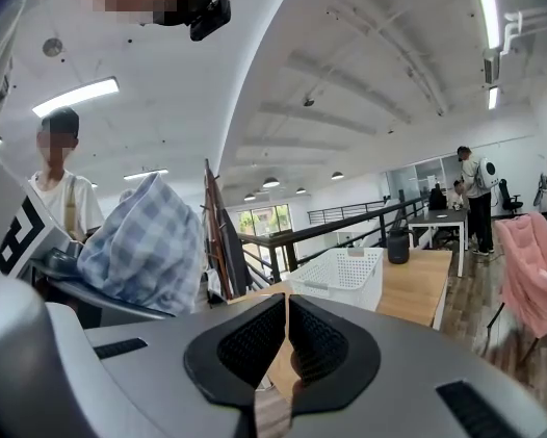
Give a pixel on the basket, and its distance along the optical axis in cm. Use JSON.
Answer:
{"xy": [343, 273], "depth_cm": 68.5}

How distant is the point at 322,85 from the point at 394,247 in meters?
3.283

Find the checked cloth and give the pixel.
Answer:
(147, 246)

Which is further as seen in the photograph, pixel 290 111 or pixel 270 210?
pixel 270 210

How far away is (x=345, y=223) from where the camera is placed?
142.3 cm

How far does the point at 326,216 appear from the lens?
7300 millimetres

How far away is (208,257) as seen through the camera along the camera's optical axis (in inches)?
49.20

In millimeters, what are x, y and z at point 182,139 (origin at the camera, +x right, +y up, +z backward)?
(-2465, 2087, -3670)

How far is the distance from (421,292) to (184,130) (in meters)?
4.712

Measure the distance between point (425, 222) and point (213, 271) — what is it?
248.5cm

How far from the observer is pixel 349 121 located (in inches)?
161.43

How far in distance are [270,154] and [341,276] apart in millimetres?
5269

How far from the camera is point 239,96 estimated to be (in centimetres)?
103.2

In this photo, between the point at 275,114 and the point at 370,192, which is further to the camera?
the point at 370,192

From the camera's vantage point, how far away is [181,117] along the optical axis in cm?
282.1

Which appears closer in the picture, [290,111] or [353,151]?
[290,111]

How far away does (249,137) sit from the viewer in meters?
4.244

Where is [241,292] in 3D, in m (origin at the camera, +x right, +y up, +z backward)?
(-0.275, -0.625, -1.261)

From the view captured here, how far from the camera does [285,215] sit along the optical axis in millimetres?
7397
